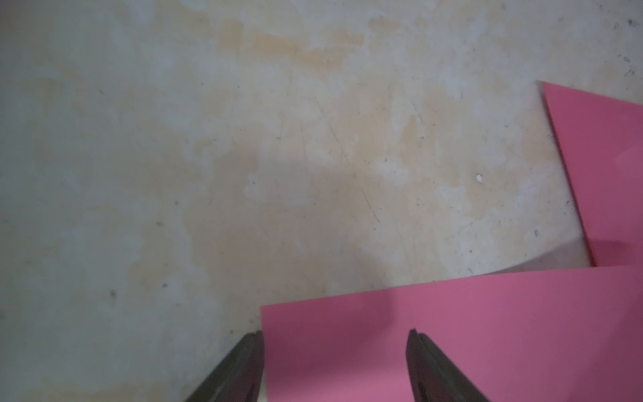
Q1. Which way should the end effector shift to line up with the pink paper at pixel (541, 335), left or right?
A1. right

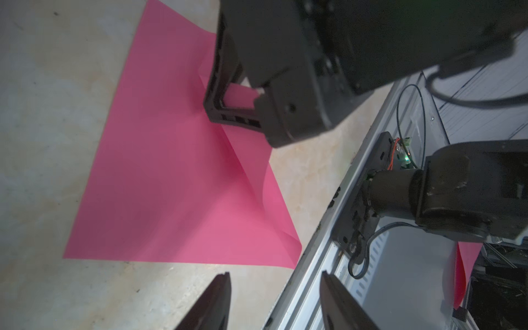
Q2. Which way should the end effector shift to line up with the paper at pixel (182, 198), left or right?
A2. left

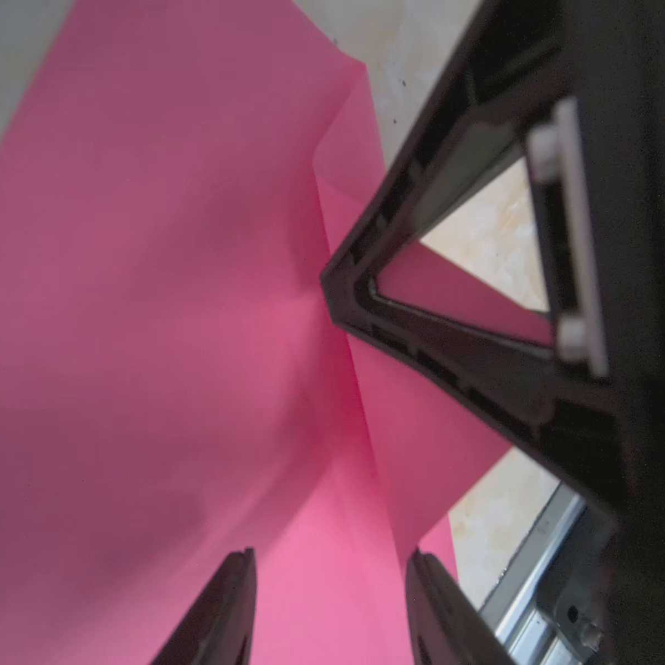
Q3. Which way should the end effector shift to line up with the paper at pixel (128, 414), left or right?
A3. left

